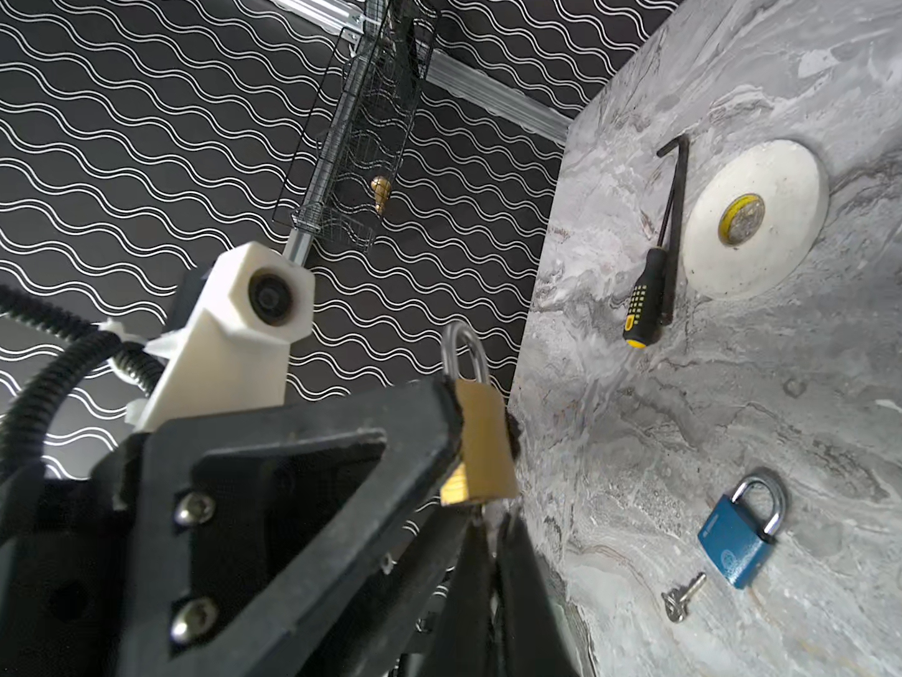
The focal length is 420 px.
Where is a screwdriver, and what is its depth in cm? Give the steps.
Position in the image: (650, 305)
Opposite edges: (643, 347), (684, 134)
Apparent size = √((684 - 643)² + (347 - 134)²) = 217 px
Physical size ≈ 21.9 cm
Distance = focal length · physical size / apparent size = 420 · 21.9 / 217 = 42.4 cm
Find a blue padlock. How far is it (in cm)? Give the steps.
Position in the image: (737, 544)
Opposite edges: (716, 567), (776, 479)
Apparent size = √((776 - 716)² + (567 - 479)²) = 107 px
Physical size ≈ 6.4 cm
Distance = focal length · physical size / apparent size = 420 · 6.4 / 107 = 25.1 cm
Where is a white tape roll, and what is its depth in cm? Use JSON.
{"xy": [758, 214], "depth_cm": 32.6}
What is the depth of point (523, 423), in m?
0.61
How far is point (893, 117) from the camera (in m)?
0.25
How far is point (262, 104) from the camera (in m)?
0.68
